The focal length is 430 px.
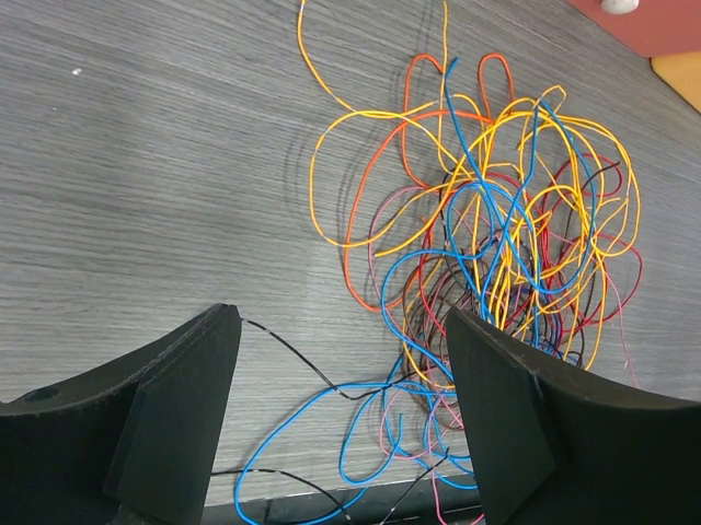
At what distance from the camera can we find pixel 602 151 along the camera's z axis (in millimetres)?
348

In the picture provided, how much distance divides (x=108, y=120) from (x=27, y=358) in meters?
0.11

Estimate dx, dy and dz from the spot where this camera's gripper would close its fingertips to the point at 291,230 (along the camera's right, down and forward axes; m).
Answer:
(-0.030, -0.037, 0.090)

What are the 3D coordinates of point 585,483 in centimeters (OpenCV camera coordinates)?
(3.6, 3.4, 6.5)

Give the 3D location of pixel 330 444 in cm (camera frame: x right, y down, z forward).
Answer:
(-1.4, 11.6, 27.5)

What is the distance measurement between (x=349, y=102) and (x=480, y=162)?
10.2 centimetres

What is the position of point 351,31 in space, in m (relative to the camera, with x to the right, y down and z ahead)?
(0.000, -0.129, 0.236)

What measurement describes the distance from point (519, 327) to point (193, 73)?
0.881ft

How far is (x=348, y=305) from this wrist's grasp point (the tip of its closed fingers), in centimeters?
11.5

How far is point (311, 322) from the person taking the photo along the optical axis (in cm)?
25.5

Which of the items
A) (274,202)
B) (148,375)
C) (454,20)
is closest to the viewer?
(148,375)

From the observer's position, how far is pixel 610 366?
406 mm

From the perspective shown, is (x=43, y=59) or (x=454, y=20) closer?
(x=43, y=59)

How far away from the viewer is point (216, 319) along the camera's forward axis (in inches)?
4.90

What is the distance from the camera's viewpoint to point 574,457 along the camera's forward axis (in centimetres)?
6.6

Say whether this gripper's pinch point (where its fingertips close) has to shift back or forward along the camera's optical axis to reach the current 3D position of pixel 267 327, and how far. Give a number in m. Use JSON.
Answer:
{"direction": "forward", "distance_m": 0.093}

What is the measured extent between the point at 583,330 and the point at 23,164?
40.5cm

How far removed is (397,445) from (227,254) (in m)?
0.18

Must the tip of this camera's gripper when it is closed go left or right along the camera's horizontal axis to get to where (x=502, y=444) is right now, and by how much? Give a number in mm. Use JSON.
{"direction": "right", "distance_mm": 37}

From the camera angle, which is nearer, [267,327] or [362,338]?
[267,327]

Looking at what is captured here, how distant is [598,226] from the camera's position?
1.183 feet

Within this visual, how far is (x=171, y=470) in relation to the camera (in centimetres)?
9.1

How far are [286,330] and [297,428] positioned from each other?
0.06 meters

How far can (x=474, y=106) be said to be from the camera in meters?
0.27

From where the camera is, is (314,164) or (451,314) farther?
(314,164)

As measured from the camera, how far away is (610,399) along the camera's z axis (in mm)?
68

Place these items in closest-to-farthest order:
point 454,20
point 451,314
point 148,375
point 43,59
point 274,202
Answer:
point 148,375 < point 451,314 < point 43,59 < point 274,202 < point 454,20
